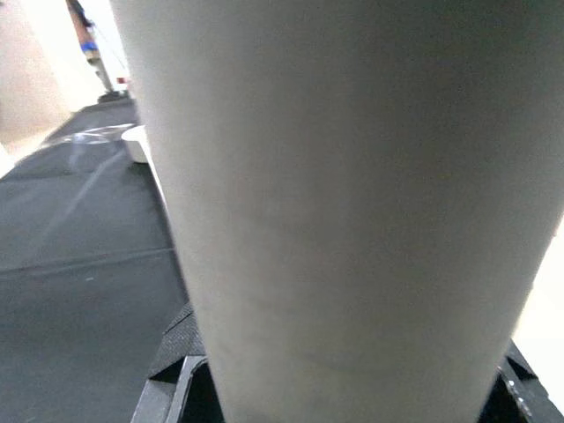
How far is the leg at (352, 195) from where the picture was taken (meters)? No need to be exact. 0.04 m.
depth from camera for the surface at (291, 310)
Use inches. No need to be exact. 2 in.
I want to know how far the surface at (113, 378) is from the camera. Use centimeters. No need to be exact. 23 cm.
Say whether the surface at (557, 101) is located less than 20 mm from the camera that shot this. No.
